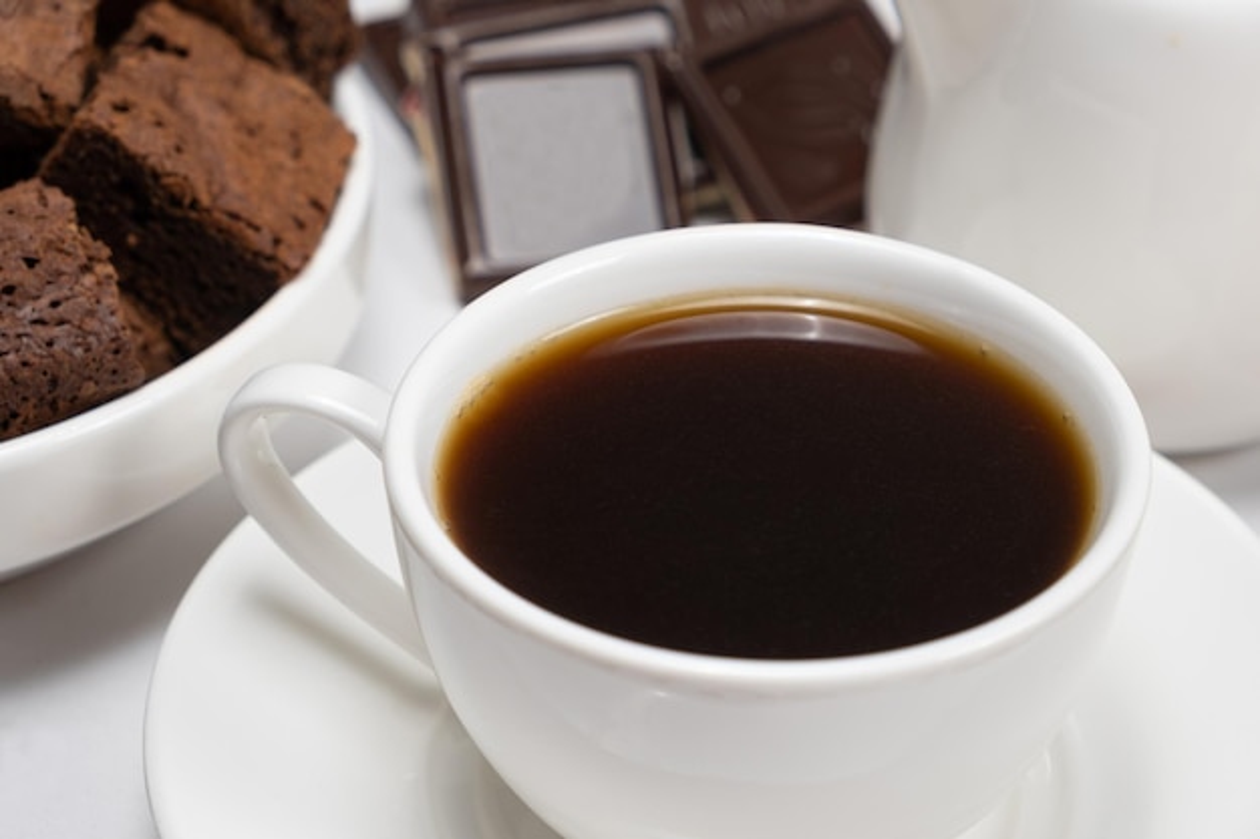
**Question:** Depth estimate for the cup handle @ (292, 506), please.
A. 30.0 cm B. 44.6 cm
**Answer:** A

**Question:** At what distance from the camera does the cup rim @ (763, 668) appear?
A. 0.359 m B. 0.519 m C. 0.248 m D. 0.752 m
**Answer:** C

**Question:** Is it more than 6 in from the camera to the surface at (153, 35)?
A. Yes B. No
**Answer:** A

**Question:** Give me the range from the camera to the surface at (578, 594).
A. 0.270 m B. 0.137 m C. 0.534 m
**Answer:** A

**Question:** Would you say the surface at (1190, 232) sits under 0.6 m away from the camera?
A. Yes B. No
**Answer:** A

